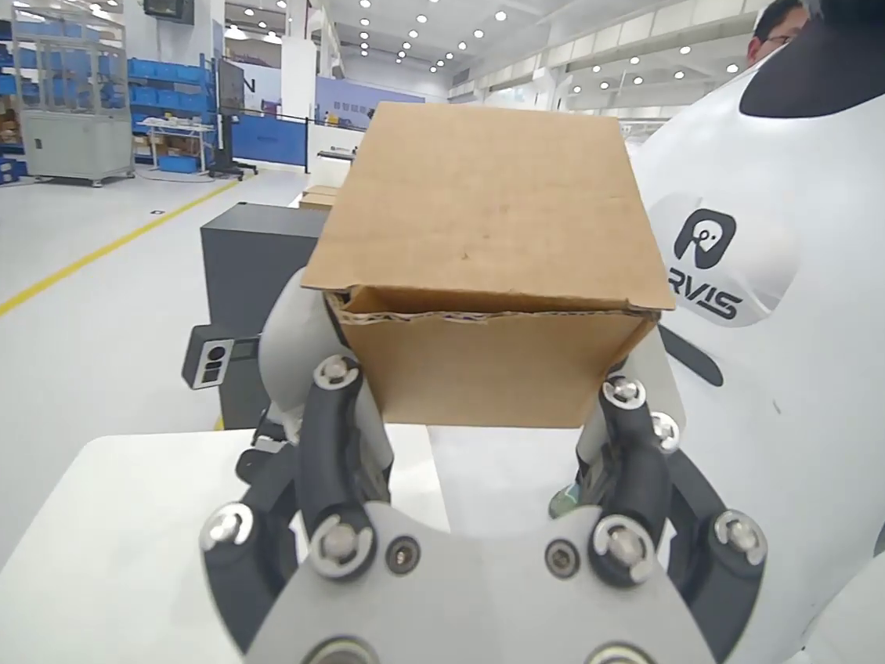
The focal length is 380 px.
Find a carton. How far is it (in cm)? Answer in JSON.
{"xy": [487, 244], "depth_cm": 8.8}
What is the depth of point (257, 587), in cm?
6.4
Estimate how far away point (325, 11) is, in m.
7.057
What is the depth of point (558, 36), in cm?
756.4
